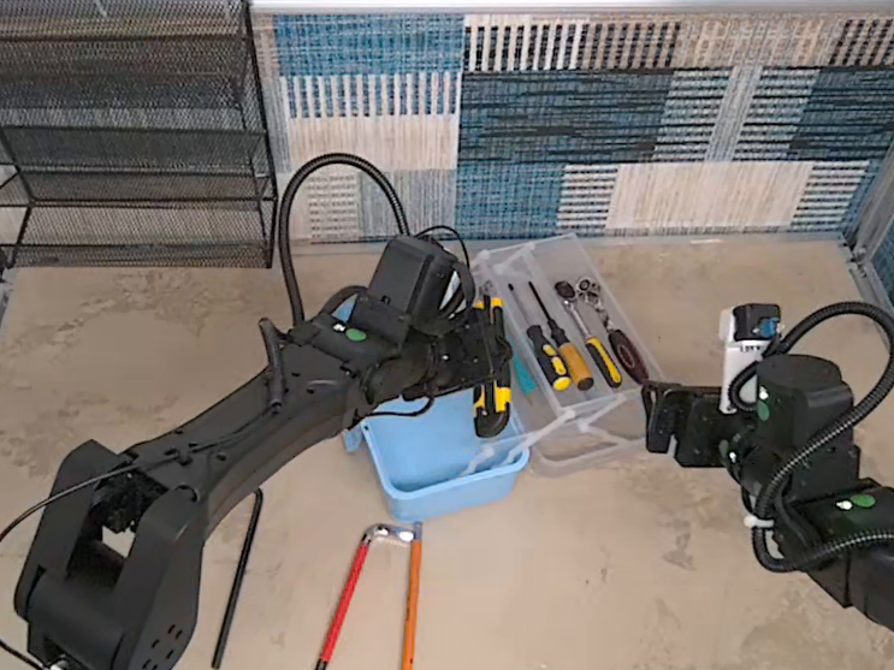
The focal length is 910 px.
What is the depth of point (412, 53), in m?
1.06
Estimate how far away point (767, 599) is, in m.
0.91
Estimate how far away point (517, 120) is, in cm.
113.9
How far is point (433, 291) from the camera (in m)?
0.74
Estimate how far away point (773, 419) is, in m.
0.67
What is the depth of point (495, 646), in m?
0.89
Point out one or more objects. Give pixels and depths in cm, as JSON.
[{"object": "black metal rod", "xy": [218, 652], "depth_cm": 89.0}, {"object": "black mesh shelf rack", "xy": [86, 132], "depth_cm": 112.5}]
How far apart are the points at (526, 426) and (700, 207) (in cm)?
47.9
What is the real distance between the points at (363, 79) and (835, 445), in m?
0.68
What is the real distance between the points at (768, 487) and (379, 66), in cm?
65.8
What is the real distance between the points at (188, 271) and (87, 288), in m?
0.13
